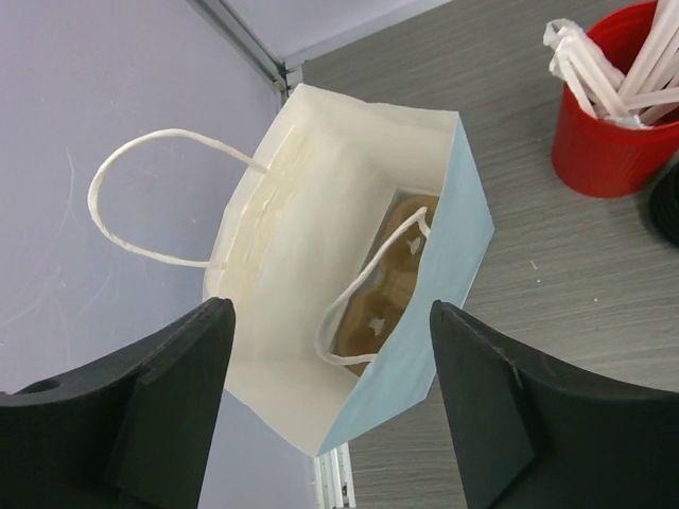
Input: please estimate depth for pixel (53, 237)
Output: 11.5 inches.
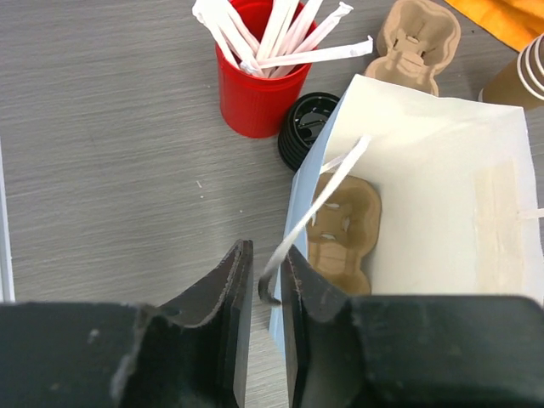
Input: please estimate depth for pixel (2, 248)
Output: 16.3 inches.
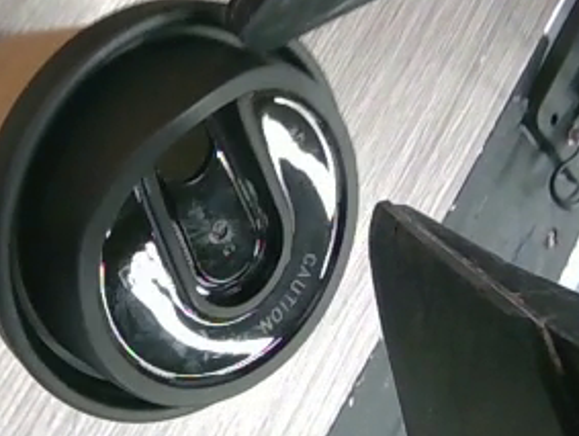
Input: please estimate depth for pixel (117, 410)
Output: 6.2 inches.
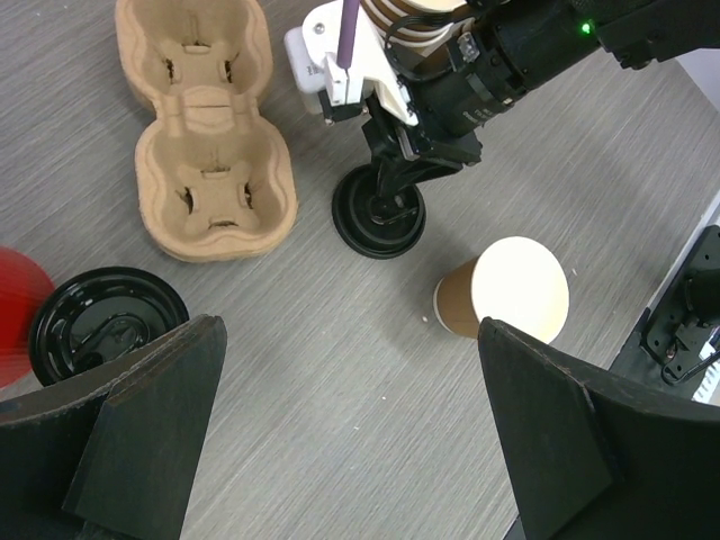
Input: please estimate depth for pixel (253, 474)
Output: 13.5 inches.
